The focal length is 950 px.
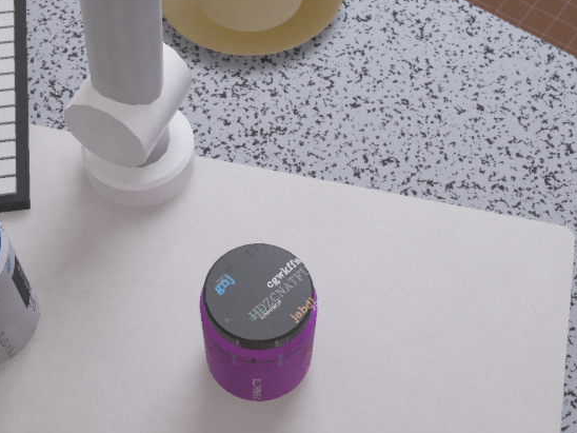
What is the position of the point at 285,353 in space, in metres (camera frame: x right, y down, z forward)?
(-0.002, 0.095, 0.660)

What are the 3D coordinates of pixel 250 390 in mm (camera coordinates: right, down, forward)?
(-29, 131, 711)

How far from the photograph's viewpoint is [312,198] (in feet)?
2.730

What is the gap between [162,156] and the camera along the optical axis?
809 millimetres

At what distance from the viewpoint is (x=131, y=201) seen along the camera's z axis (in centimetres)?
81.1

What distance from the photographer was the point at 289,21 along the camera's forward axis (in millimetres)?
931

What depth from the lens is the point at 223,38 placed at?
911mm

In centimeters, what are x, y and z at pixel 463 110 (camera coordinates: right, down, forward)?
(16.2, -9.8, 88.8)

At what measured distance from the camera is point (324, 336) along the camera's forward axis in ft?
2.514

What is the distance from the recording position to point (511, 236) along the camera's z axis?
818 millimetres

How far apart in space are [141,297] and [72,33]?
0.985 ft

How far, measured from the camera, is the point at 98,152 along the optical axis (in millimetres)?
775

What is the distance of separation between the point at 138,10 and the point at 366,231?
0.948 ft

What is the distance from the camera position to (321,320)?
77.3cm
